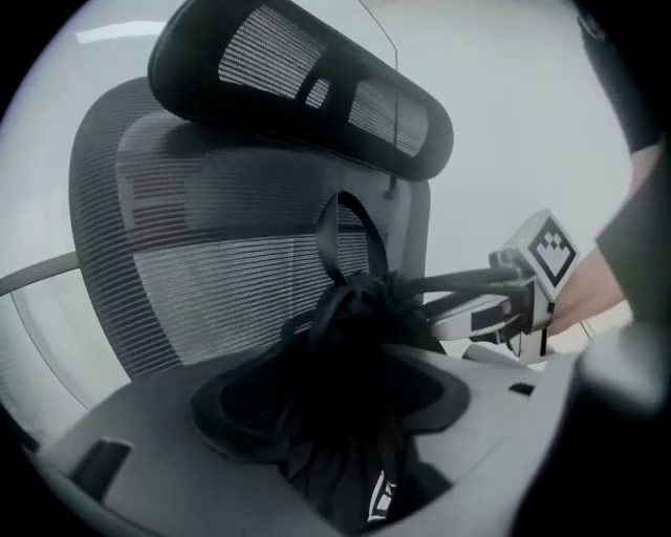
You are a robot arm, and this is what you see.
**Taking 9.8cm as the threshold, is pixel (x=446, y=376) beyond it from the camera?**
no

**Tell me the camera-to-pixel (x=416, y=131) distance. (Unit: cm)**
18.8cm

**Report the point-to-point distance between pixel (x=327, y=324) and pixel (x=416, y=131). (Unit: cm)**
30.1cm

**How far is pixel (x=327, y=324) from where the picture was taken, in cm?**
9.0cm

